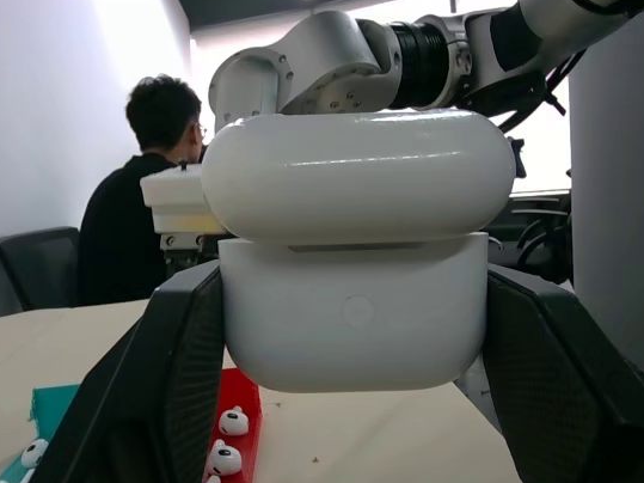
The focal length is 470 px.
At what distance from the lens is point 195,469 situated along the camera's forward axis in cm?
7.0

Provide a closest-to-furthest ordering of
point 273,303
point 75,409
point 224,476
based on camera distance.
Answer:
point 75,409
point 273,303
point 224,476

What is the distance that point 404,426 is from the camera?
0.295 metres

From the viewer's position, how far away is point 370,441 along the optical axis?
0.920 feet

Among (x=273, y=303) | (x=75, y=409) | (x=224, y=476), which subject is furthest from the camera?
(x=224, y=476)

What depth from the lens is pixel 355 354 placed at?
84mm

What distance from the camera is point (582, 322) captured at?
6.9cm

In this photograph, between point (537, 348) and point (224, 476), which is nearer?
point (537, 348)

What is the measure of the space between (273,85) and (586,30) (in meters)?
0.190

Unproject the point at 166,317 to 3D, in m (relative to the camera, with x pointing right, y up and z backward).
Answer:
(-0.024, -0.012, -0.073)

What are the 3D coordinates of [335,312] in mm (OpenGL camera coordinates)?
(2, -13, -84)

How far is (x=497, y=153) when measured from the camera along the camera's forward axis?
0.253 feet

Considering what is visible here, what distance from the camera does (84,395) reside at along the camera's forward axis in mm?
63

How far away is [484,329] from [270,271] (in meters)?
0.042

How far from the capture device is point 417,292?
8.3 cm

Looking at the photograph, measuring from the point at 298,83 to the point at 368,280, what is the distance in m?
0.222

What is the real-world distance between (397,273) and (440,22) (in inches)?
11.50

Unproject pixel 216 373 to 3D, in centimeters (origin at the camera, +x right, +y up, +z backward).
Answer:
(-1.9, -2.4, -8.4)

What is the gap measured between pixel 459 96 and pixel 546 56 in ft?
0.193

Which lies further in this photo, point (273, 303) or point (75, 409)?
point (273, 303)

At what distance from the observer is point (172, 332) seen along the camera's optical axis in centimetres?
6.8

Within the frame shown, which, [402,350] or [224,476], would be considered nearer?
[402,350]
